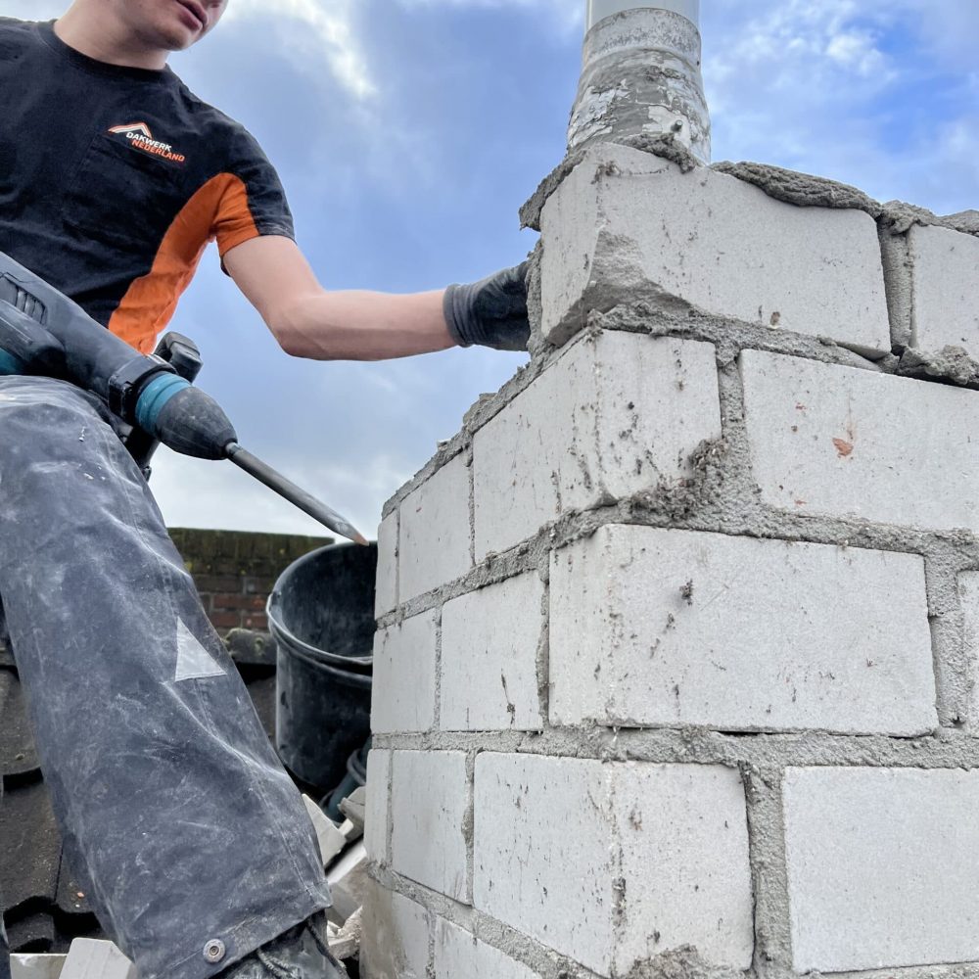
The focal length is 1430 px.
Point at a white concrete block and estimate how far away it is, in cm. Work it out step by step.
Location: (737, 634)
Edge pixels: (552, 620), (931, 652)
Size in the image = √((931 − 552)² + (652 − 620)²) = 380 px
Actual size ≈ 20.3 cm
Distance from the camera = focal length × actual size ÷ size in the image = 1430 × 20.3 ÷ 380 = 76.4 cm
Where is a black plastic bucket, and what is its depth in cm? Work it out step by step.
Location: (324, 660)
Edge pixels: (316, 785), (332, 546)
Size in the image = √((332 − 316)² + (785 − 546)²) = 240 px
Actual size ≈ 27.5 cm
Distance from the camera = focal length × actual size ÷ size in the image = 1430 × 27.5 ÷ 240 = 163.9 cm
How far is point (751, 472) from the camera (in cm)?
78.2
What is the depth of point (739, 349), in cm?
79.7
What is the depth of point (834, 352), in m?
0.824
